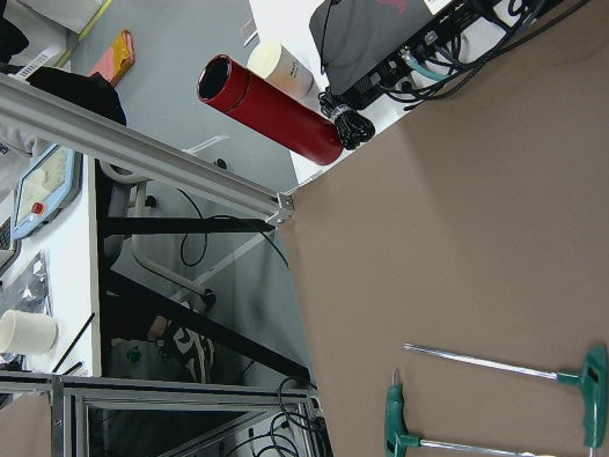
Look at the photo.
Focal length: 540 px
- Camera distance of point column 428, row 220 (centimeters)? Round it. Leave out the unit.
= 58
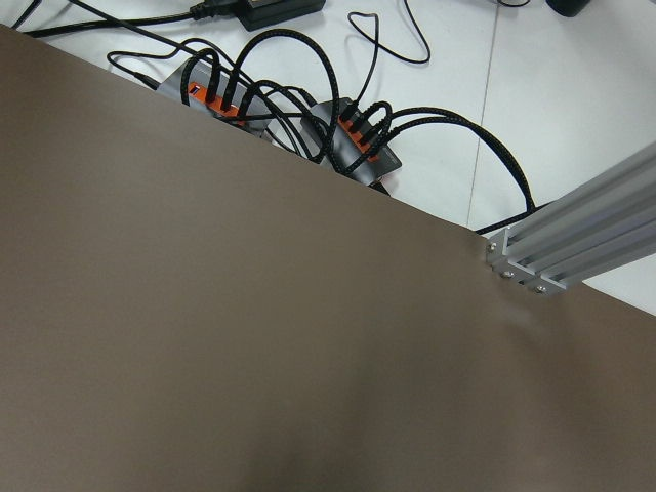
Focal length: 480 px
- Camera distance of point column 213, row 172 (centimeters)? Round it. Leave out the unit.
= 35
